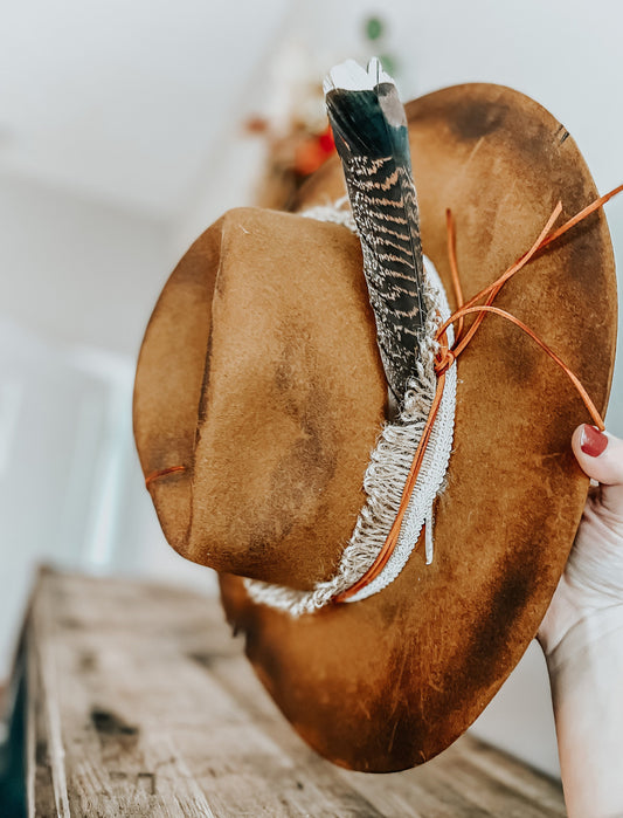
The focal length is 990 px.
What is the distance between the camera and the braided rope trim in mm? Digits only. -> 517
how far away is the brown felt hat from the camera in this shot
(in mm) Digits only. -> 516
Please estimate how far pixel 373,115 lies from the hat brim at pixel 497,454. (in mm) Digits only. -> 174
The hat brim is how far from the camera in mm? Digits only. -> 494
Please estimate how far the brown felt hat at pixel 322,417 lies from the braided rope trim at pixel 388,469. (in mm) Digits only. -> 44
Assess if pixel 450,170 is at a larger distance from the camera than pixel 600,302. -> yes
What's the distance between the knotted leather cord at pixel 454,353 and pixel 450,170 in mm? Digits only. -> 117
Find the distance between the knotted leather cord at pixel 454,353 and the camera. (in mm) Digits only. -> 508
